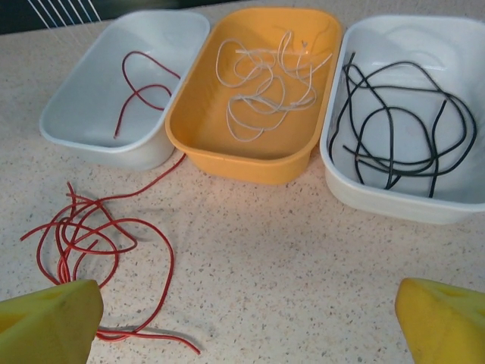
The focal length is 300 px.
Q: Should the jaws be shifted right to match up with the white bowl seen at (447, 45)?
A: Yes.
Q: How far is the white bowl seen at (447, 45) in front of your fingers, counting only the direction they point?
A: Looks like 318 mm.
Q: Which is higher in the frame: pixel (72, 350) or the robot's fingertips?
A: In the frame, the robot's fingertips appear higher than pixel (72, 350).
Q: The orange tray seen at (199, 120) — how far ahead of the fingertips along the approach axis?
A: 303 mm or so.
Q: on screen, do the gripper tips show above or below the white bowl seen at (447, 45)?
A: In the 2D image, the gripper tips are below the white bowl seen at (447, 45).
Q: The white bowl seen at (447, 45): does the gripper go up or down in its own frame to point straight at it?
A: The gripper should go up.
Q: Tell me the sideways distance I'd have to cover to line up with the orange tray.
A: It comes to 58 mm left.
